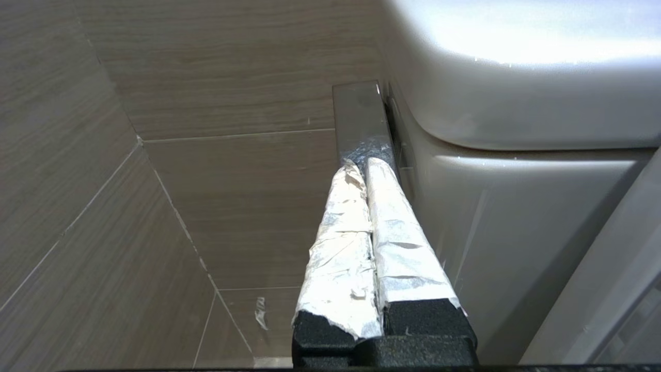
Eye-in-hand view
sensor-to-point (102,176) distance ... 38.6 centimetres
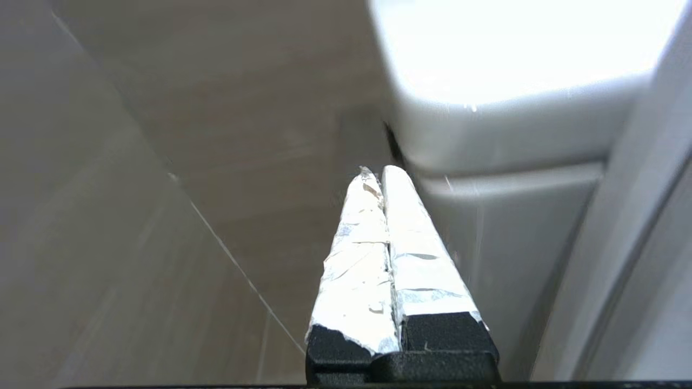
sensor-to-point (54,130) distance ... 30.7 centimetres
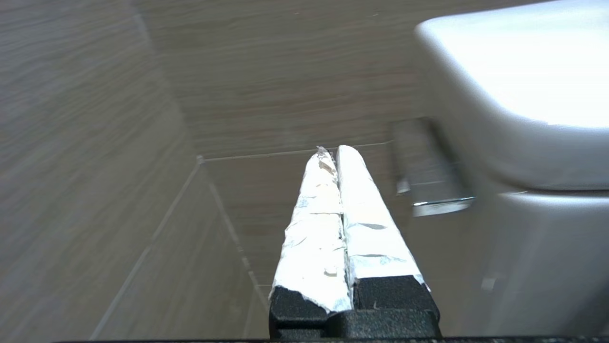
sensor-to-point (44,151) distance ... 23.6 centimetres
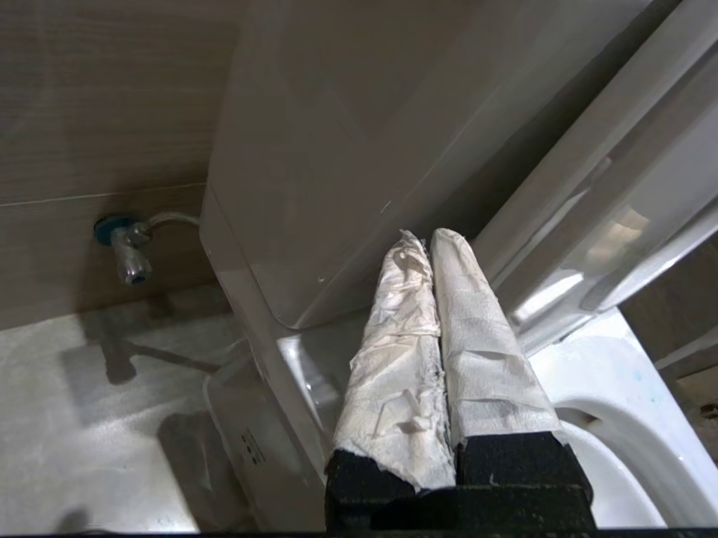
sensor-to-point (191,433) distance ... 72.5 centimetres
